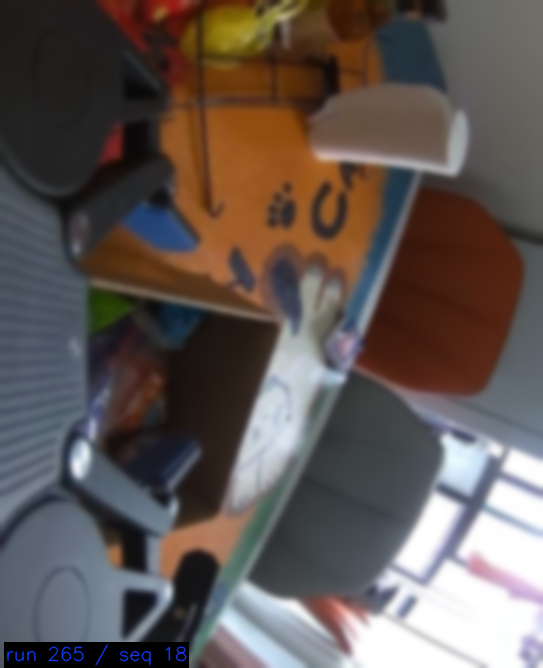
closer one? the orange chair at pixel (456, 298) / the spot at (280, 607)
orange chair at pixel (456, 298)
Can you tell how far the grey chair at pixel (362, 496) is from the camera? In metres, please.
0.697
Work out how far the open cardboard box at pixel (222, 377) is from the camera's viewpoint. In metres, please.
0.269
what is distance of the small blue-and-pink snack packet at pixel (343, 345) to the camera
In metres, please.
0.493
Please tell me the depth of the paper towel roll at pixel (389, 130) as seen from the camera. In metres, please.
0.284
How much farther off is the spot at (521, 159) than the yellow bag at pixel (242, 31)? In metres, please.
0.431
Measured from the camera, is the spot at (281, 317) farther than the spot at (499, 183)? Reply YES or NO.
NO
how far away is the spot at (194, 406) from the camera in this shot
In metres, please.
0.283
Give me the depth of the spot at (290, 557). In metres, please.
0.668
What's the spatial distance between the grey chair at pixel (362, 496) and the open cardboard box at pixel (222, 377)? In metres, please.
0.558
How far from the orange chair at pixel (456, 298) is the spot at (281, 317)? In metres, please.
0.584
